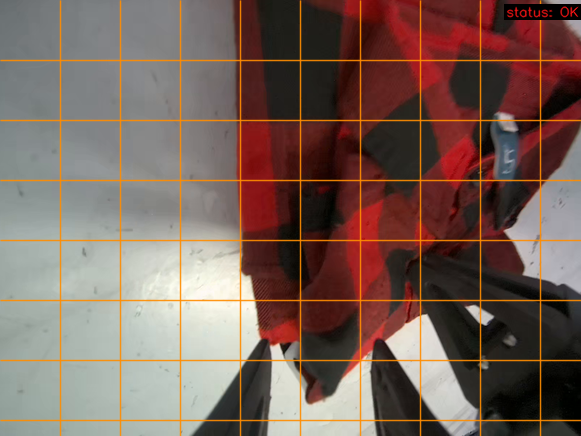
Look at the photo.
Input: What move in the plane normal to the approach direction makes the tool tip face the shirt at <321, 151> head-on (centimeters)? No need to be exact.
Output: 0 left, then 6 up
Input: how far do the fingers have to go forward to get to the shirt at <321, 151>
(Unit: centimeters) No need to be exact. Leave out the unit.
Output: 5
